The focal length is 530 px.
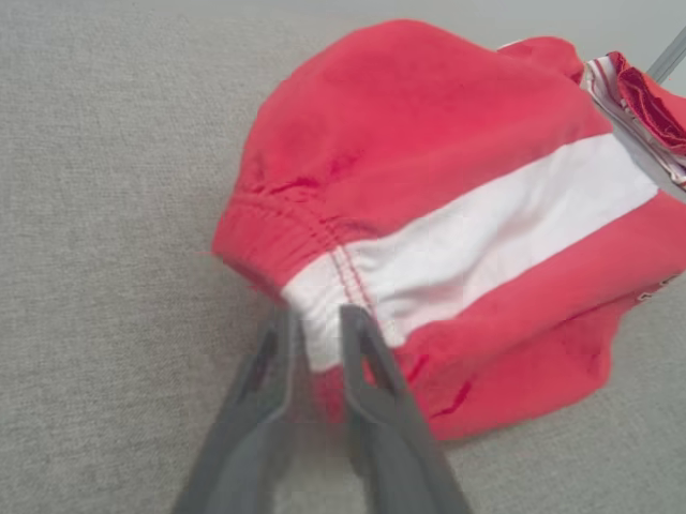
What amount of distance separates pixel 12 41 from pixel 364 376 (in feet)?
0.83

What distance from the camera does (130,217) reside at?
0.19m

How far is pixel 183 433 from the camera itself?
0.485 ft

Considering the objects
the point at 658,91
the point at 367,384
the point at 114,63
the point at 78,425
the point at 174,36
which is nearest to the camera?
the point at 367,384

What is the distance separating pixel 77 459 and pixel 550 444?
0.16 meters

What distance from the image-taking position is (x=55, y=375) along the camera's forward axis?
144mm

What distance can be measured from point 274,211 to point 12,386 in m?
0.09

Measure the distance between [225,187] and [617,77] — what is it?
15.51 inches

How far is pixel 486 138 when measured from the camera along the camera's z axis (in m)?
0.16

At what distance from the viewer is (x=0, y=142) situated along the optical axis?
192mm

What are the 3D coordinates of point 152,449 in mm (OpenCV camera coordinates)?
(-53, 54, 142)

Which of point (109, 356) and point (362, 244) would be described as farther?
point (109, 356)

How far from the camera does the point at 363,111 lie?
139mm

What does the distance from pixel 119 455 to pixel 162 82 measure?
184 mm

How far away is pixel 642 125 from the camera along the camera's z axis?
0.44 meters

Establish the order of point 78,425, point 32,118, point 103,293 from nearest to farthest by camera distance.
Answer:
1. point 78,425
2. point 103,293
3. point 32,118

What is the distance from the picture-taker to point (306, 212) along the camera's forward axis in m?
0.11

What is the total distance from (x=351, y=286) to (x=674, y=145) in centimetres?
41.5

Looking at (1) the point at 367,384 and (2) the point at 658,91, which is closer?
(1) the point at 367,384

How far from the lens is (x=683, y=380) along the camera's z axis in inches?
9.93

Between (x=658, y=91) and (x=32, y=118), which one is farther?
(x=658, y=91)

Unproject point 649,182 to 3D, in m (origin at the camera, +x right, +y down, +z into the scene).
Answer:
(0.150, -0.037, 0.262)

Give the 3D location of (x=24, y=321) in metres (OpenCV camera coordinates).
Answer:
(-0.095, 0.019, 0.150)
